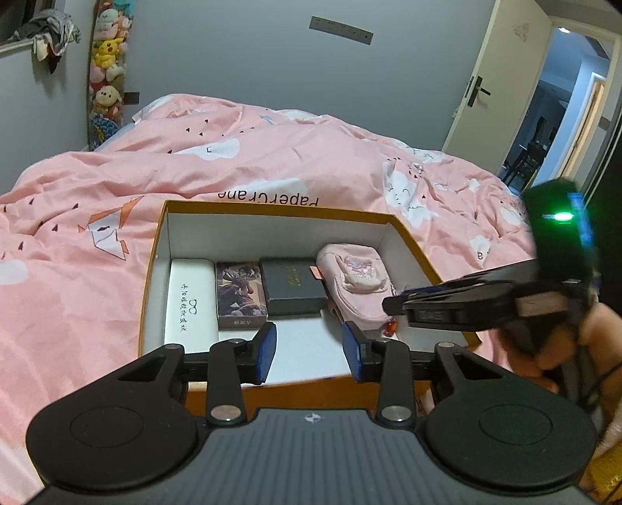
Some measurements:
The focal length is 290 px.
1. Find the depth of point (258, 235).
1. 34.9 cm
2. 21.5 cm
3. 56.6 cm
1
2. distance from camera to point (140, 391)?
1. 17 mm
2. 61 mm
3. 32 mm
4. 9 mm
2
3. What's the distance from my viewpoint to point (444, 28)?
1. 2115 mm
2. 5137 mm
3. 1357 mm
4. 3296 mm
3
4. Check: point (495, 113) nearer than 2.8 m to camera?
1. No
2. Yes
2
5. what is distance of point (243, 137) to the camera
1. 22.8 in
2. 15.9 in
1
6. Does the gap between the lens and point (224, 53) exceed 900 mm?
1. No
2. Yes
2
